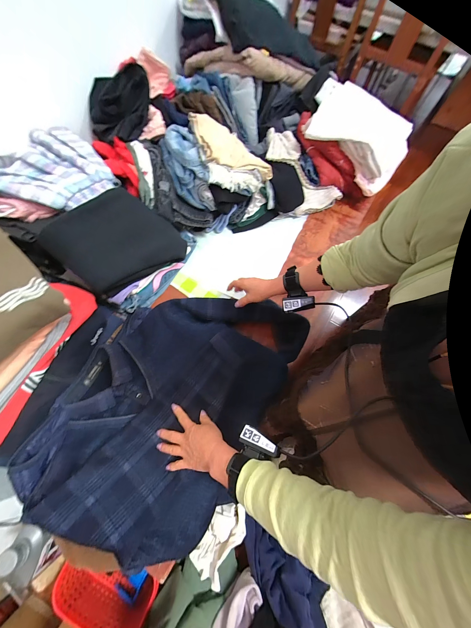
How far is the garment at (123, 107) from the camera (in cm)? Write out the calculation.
Opposite edges: (127, 63), (127, 142)
True size ≈ 23.3 cm
Apparent size = 142 - 63 = 79 px
Focal length ≈ 220 px
Depth = focal length · true size / apparent size = 220 · 23.3 / 79 = 64.9 cm
